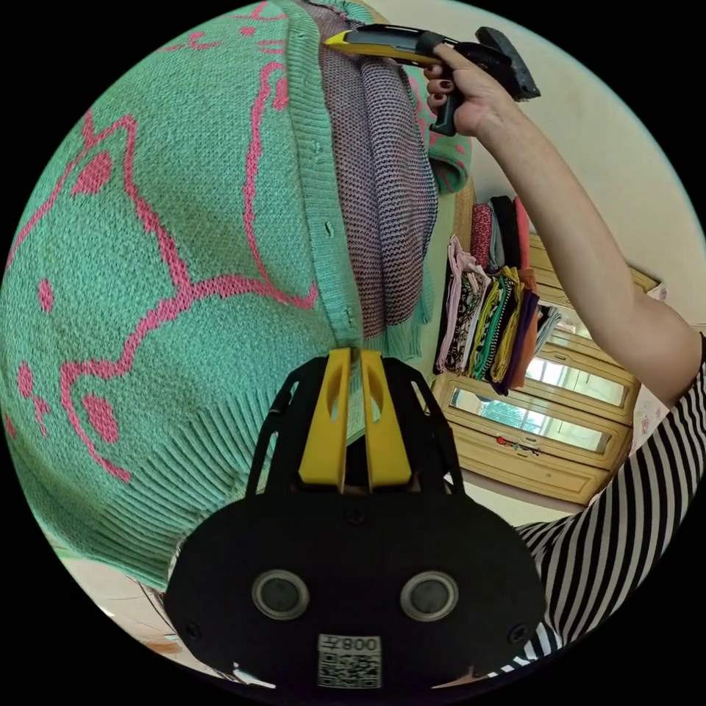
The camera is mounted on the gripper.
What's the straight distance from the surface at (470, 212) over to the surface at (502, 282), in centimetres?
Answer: 50.4cm.
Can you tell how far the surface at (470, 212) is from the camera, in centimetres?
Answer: 78.0cm.
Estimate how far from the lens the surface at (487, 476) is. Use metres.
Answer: 1.419m.
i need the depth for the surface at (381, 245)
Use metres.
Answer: 0.221m.
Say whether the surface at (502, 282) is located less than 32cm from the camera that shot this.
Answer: No.
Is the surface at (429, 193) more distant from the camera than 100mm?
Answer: Yes.
